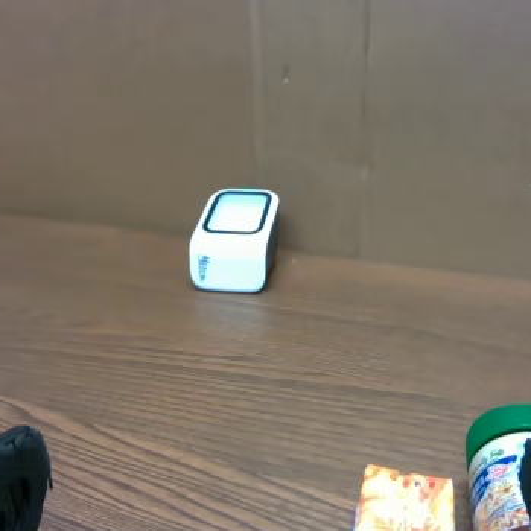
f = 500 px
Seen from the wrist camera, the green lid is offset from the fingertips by 13.1 centimetres to the right.
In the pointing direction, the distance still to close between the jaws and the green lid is 14.7 centimetres.
